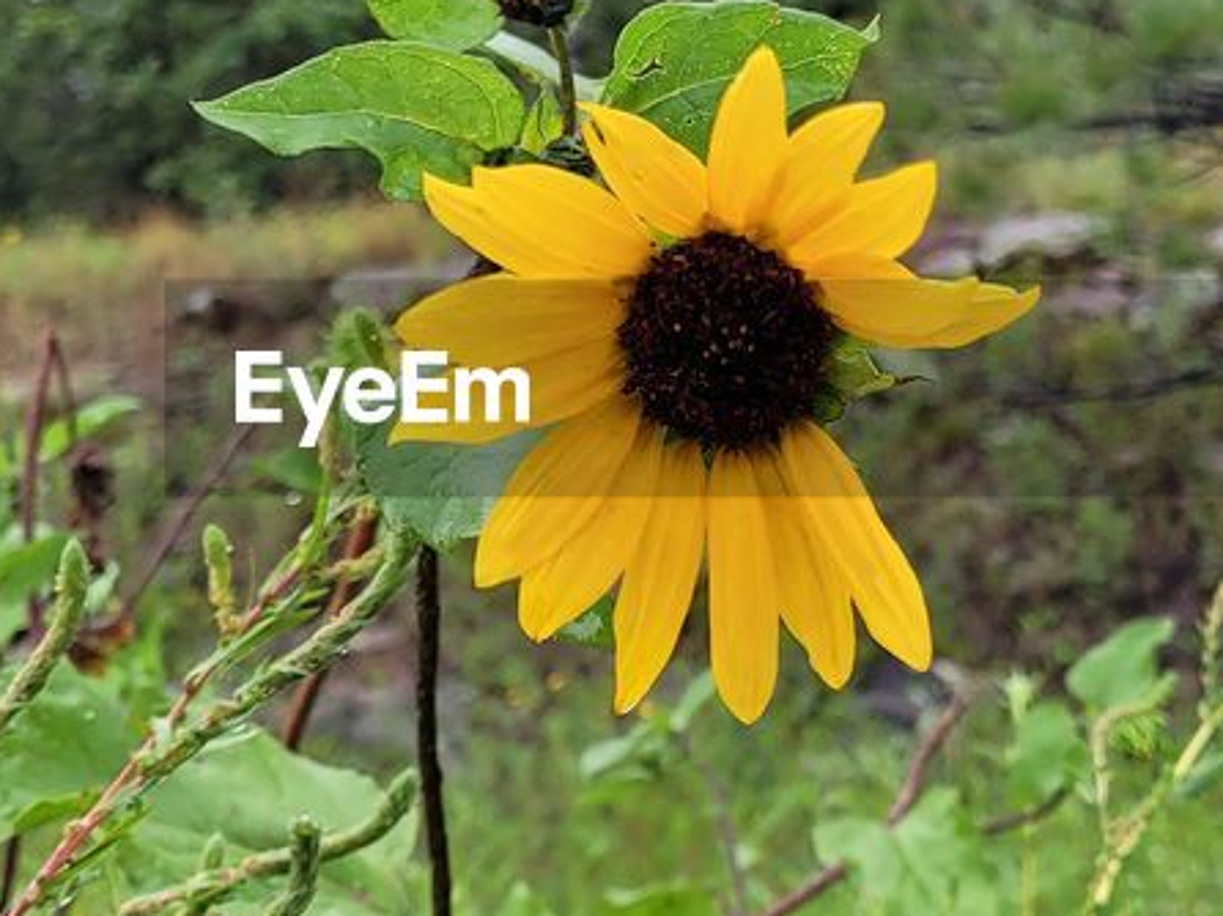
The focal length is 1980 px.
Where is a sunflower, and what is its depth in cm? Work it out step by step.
Location: (700, 382)
Opposite edges: (741, 72), (741, 719)
Apparent size = 719 − 72 = 647 px
Real size ≈ 8.5 cm
Depth = focal length × real size ÷ apparent size = 1980 × 8.5 ÷ 647 = 26.0 cm
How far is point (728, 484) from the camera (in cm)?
27.4
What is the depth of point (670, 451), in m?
0.268
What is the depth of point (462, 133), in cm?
24.8
